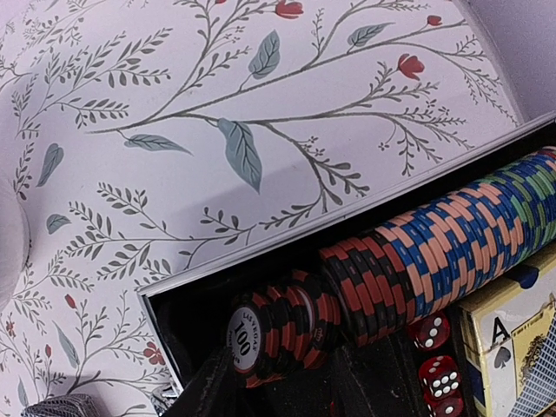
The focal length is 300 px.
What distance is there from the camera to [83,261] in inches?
5.56

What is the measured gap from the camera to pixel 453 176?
101 millimetres

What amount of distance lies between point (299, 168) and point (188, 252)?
6.6 centimetres

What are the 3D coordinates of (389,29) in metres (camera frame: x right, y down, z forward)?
(0.061, -0.097, 0.135)

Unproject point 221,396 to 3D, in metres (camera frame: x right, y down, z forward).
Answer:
(-0.018, 0.059, 0.078)

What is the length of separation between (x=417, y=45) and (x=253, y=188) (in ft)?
0.388

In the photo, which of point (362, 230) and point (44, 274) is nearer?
point (362, 230)

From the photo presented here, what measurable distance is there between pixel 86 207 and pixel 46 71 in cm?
12.0

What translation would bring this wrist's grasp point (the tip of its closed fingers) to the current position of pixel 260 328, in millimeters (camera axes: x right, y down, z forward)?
(-8, -8, 8)

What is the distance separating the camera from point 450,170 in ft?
0.317

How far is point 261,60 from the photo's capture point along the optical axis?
0.140 meters

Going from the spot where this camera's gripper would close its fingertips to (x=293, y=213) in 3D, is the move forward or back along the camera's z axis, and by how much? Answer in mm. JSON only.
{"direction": "forward", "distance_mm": 40}

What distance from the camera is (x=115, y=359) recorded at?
0.445 ft

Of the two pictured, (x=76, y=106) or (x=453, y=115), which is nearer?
(x=453, y=115)

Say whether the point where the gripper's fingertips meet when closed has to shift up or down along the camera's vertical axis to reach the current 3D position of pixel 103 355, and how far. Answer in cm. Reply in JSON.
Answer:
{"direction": "down", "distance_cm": 3.4}

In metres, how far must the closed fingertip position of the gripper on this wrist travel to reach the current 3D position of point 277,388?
0.039

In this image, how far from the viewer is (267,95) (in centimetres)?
13.8

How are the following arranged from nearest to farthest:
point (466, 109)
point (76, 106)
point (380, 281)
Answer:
1. point (380, 281)
2. point (466, 109)
3. point (76, 106)

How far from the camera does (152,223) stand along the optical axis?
5.46 inches

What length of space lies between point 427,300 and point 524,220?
0.156 feet

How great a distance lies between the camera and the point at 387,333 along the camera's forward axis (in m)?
0.089

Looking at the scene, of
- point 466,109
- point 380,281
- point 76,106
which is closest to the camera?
point 380,281

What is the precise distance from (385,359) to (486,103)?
14.0 centimetres

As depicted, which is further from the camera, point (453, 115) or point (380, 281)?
point (453, 115)

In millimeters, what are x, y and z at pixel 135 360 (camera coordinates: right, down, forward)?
(-79, 85, 134)

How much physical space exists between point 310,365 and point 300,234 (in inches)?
1.85

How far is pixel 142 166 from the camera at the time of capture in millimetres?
141
